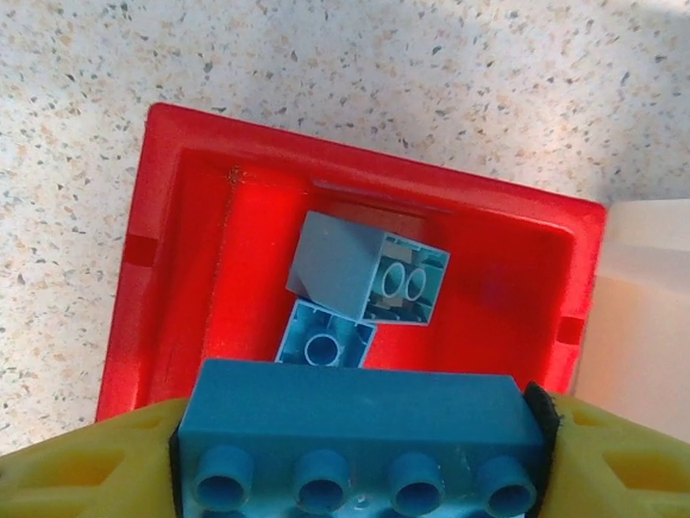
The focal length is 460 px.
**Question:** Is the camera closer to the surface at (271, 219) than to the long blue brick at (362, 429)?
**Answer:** No.

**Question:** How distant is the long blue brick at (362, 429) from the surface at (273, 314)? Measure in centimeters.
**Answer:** About 12.0 centimeters.

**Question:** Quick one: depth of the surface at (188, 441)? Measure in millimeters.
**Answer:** About 73 millimeters.

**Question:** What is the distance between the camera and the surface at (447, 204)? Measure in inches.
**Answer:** About 4.7 inches.

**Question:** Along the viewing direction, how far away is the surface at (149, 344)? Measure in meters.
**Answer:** About 0.115 meters.

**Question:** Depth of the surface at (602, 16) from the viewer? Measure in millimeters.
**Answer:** About 195 millimeters.

